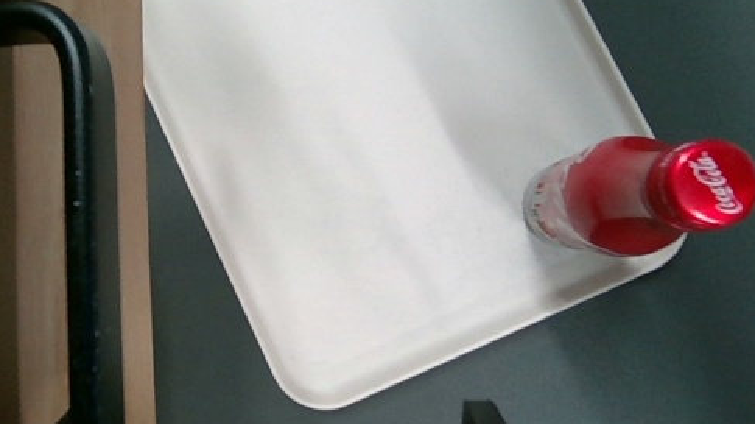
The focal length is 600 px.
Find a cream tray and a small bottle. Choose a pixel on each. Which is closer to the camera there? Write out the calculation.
Cream tray: pixel (343, 111), depth ≈ 38.7 cm
Small bottle: pixel (629, 195), depth ≈ 21.6 cm
Comparison: 21.6 < 38.7
Closer: small bottle
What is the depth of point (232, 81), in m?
0.398
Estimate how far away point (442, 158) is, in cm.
37.7
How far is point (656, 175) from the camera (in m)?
0.193
